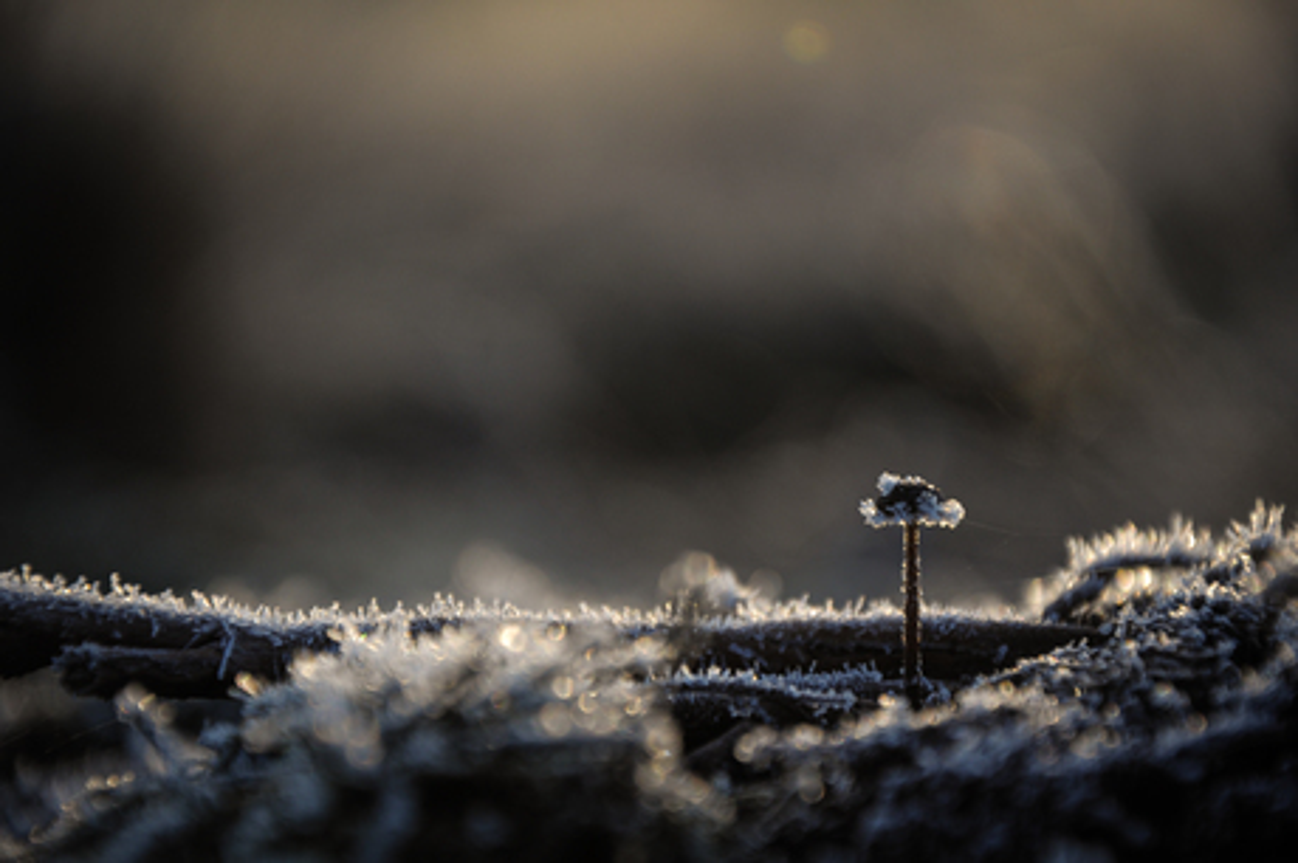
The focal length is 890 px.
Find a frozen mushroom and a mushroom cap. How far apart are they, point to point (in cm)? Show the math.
Frozen mushroom: at (910, 517), depth ≈ 10.5 cm
Mushroom cap: at (910, 503), depth ≈ 10.6 cm
Difference in the image plane ≈ 0.2 cm
Depth difference = 10.6 - 10.5 = 0.1 cm
Total distance = √(difference in the image plane² + depth difference²) = √(0.2² + 0.1²) = 0.2 cm
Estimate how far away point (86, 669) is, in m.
0.10
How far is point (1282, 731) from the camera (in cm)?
6.1
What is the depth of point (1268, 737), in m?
0.06
